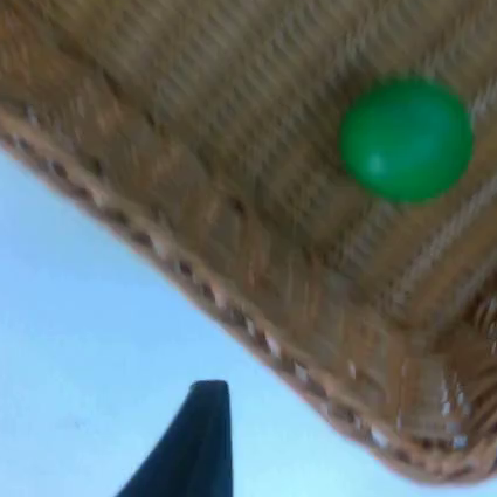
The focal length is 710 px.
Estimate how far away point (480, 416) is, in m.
0.225
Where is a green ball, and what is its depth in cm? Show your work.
Location: (408, 139)
Opposite edges: (340, 139), (473, 139)
Span in pixels = 473 - 340 = 133 px
Actual span ~ 4.4 cm
Distance = focal length * actual span / span in pixels = 710 * 4.4 / 133 = 23.5 cm
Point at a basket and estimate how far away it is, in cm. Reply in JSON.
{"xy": [174, 78], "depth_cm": 26.2}
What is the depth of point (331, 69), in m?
0.259
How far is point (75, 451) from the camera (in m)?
0.291
